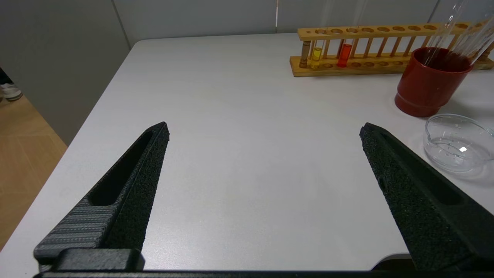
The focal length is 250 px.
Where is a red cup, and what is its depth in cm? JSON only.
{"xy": [427, 85], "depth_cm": 37.3}
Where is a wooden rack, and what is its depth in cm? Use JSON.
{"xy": [366, 63], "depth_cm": 51.2}
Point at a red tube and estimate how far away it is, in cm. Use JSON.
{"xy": [347, 46], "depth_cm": 49.4}
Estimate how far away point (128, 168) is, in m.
0.09
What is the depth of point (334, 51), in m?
0.56
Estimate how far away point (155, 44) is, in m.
0.62
